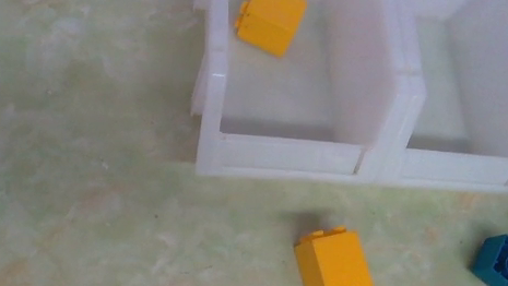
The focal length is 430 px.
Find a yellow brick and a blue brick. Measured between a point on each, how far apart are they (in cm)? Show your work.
Yellow brick: at (270, 14), depth ≈ 30.5 cm
Blue brick: at (506, 265), depth ≈ 30.0 cm
Offset across the image ≈ 24.4 cm
Depth offset = 30.5 - 30.0 = 0.5 cm
Distance = √(offset across the image² + depth offset²) = √(24.4² + 0.5²) = 24.4 cm
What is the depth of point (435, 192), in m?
0.332
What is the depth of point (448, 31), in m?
0.381
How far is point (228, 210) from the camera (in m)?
0.290
